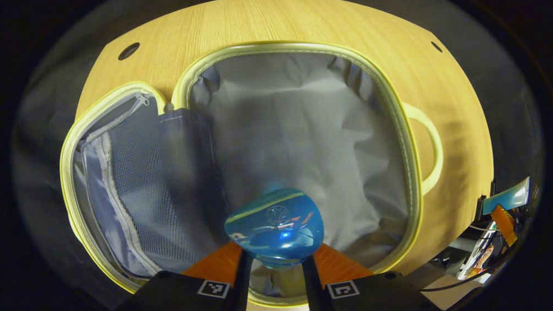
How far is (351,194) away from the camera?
0.657ft

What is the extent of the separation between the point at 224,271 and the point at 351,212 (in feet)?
0.558

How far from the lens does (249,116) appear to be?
20.1cm

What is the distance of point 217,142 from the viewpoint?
191mm

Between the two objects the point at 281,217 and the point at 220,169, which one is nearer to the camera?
the point at 281,217

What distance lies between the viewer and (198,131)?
0.161 metres

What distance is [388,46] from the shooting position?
201 millimetres

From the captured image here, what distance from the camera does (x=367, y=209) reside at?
0.195m

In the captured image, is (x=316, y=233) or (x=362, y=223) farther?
(x=362, y=223)

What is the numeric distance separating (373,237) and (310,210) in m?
0.153

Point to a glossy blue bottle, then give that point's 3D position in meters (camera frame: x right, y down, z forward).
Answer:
(275, 226), at (0.000, 0.048, 0.097)

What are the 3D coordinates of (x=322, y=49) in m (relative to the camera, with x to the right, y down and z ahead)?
(0.053, -0.141, 0.167)

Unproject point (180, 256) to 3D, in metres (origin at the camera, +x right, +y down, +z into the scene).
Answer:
(-0.120, 0.140, 0.161)

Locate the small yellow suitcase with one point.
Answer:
[410,143]

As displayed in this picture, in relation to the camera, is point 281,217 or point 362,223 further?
point 362,223

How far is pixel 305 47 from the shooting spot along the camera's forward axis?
16.4cm

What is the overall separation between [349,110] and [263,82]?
0.116 meters

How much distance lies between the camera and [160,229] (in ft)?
0.538

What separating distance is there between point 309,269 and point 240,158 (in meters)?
0.144
